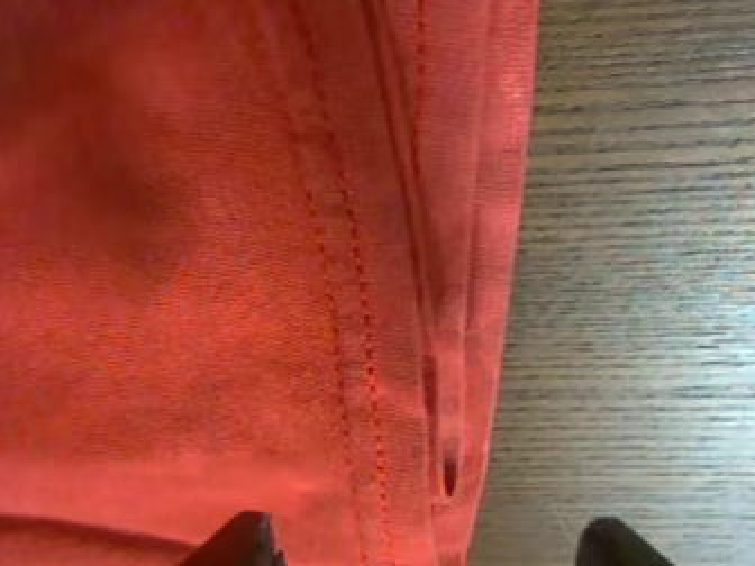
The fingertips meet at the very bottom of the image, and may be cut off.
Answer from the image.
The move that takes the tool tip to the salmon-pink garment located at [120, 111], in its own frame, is 4.4 centimeters to the left, 5.0 centimeters up and 3.3 centimeters forward.
